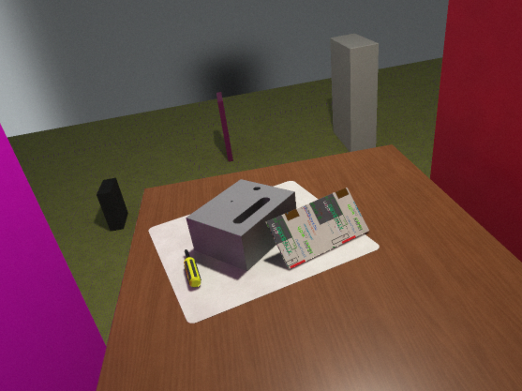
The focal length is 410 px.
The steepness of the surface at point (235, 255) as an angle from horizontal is 90°.
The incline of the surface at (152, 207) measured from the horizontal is 0°.
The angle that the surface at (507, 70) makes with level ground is 90°.
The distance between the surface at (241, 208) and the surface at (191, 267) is 13.7 cm.
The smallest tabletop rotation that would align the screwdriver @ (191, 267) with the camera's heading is 14°.
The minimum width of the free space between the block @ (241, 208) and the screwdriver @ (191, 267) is 1.5 cm.
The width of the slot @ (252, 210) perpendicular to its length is 2.0 cm.
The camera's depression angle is 29°.
